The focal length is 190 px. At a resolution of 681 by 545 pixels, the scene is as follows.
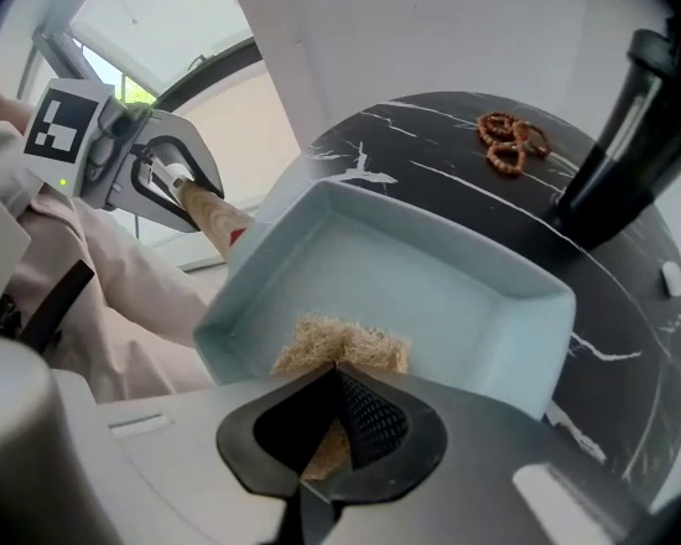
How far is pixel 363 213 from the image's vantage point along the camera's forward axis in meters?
0.146

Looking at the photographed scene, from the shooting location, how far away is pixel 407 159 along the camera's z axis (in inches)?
7.45

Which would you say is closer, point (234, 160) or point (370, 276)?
point (370, 276)

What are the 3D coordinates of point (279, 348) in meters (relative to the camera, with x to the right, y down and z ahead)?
(-0.044, 0.055, 0.126)

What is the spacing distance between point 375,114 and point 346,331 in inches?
13.04

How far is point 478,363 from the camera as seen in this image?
0.315 feet

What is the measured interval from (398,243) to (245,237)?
0.118 metres

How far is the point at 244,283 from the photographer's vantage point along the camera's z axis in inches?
5.18

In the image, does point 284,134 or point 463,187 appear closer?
point 463,187

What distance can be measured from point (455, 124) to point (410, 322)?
0.959ft

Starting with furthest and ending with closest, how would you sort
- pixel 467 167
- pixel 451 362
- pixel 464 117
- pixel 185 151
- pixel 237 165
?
pixel 237 165 → pixel 464 117 → pixel 467 167 → pixel 185 151 → pixel 451 362

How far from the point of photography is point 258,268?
0.447 feet

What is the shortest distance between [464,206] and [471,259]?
0.068 meters

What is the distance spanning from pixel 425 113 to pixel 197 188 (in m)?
0.337

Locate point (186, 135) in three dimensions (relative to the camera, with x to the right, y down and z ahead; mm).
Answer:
(-145, -131, 122)

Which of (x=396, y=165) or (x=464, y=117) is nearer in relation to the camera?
(x=396, y=165)

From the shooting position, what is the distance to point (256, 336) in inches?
5.20

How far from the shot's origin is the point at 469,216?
0.144m

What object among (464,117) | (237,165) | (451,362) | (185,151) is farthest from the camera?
(237,165)

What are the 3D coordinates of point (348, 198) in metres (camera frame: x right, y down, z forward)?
(0.007, -0.059, 0.144)

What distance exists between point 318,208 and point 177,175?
7.53 inches

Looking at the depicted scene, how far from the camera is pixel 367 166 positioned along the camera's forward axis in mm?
195

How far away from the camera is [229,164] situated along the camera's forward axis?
0.872m
